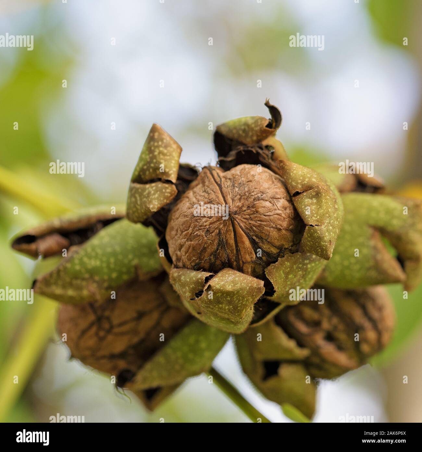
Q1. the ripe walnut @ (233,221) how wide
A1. Looks like 31 mm.

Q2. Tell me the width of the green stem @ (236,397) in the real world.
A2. Something like 3 mm.

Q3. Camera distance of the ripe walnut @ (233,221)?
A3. The depth is 176 mm.

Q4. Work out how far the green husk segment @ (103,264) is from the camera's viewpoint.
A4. Estimated at 203 mm.

